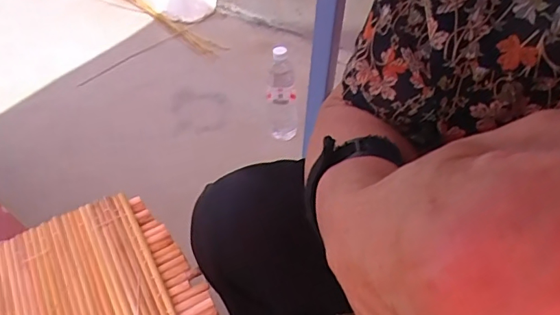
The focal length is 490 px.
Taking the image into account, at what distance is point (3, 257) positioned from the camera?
0.461 meters

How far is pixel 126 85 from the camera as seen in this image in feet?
4.674

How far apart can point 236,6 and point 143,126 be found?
2.000ft

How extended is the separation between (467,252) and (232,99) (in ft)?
4.221

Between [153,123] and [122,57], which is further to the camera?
[122,57]

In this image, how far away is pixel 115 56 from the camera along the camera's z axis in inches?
57.93

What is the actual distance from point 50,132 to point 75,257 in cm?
86.1

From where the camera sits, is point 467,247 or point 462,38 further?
point 462,38

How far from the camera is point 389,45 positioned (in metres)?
0.294

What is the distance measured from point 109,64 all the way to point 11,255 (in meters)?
1.088

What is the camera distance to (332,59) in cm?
58.4

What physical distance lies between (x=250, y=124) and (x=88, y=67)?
22.20 inches

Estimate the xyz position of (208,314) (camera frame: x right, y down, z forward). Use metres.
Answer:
(-0.061, 0.134, 0.418)

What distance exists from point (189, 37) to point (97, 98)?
0.407 meters

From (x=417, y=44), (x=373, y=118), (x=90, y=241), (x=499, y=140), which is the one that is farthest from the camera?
(x=90, y=241)

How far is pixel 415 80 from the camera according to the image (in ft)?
0.952

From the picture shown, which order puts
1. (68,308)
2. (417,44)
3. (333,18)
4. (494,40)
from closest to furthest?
(494,40) < (417,44) < (68,308) < (333,18)

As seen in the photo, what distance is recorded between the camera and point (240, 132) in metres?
1.221

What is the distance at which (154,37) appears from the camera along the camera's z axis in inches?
61.32

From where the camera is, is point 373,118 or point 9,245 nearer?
point 373,118

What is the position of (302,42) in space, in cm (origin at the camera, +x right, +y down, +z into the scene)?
(7.0, -35.1, 149.6)

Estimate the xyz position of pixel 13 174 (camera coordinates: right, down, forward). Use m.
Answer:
(-0.621, 0.041, 1.142)

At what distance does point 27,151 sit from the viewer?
1.185 meters
